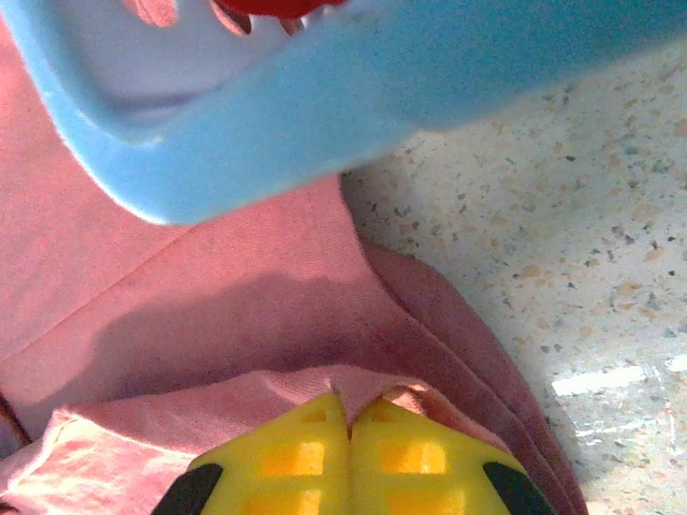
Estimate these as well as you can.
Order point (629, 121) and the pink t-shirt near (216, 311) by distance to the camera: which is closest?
Point (629, 121) is in front.

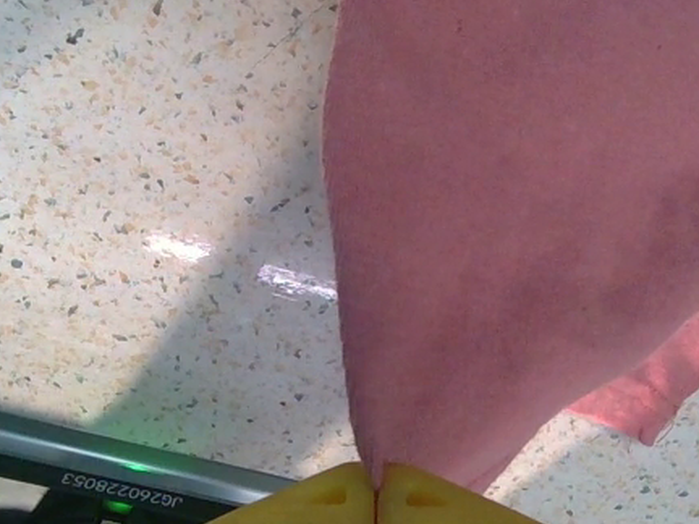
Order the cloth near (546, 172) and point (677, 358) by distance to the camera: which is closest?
The cloth near (546, 172) is in front.

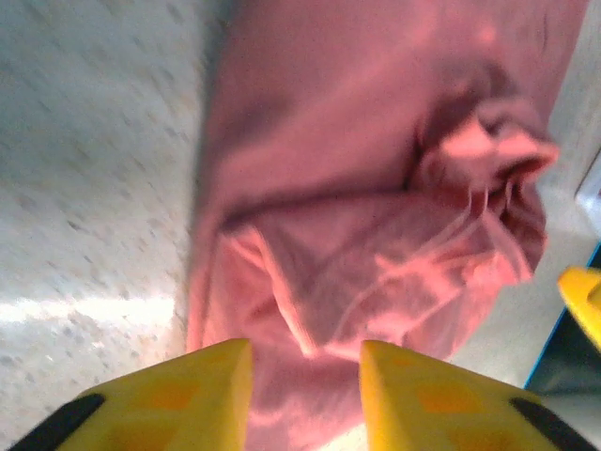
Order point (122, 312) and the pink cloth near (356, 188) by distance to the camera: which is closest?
Point (122, 312) is in front.

